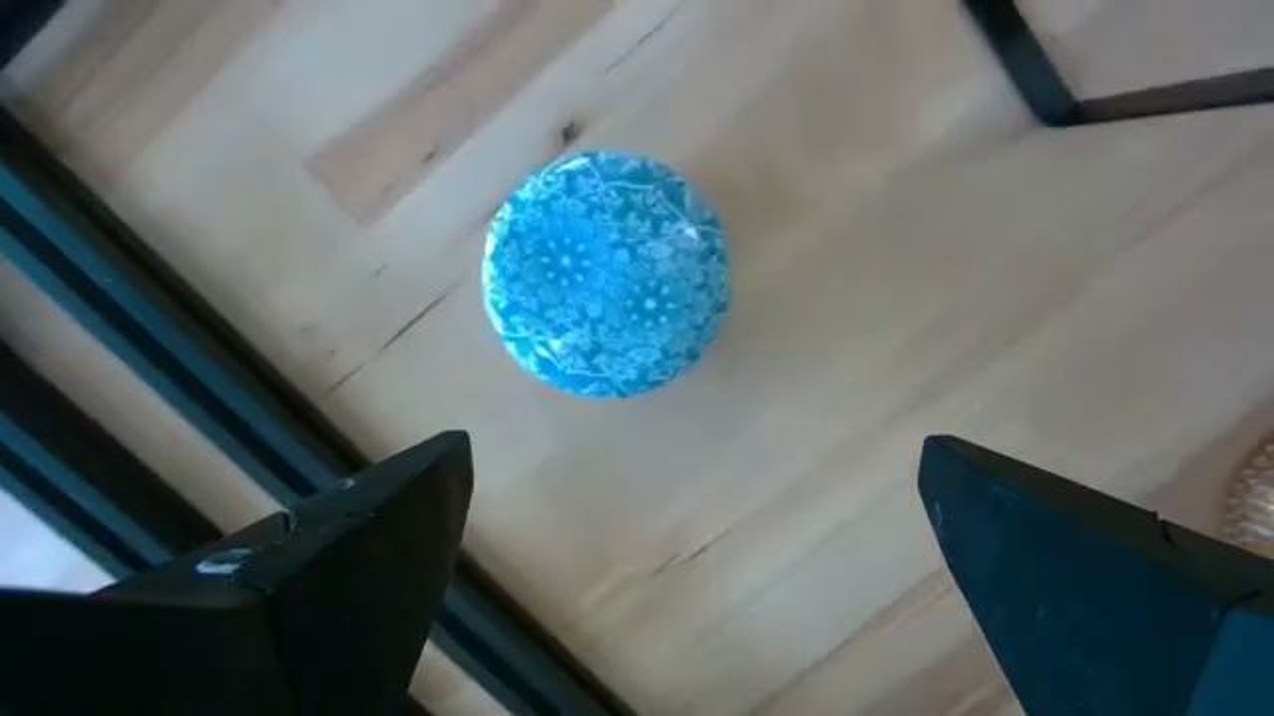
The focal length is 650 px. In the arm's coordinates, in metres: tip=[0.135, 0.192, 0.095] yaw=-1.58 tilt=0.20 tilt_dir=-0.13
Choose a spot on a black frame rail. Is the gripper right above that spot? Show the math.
Black frame rail: at (68, 241)
Spot straight below the gripper: (667, 380)
Offset right in the picture ≈ -0.161 m
Offset up in the picture ≈ 0.043 m
Picture right, in the arm's axes = (cos(yaw), sin(yaw)) = (cos(-1.58), sin(-1.58)) = (-0.009, -1.000)
Picture up, in the arm's axes = (-sin(yaw), cos(yaw)) = (1.000, -0.009)
Move = offset right × picture right + offset up × picture up = -0.161 × (-0.009, -1.000) + 0.043 × (1.000, -0.009) = (0.044, 0.161) m
New position = tip + move = (0.135, 0.192) + (0.044, 0.161) = (0.179, 0.353) m
Distance to move = √(0.044² + 0.161²) = 0.167 m
Lined up (within 0.02 m)? 0.167 ≥ 0.02, so no
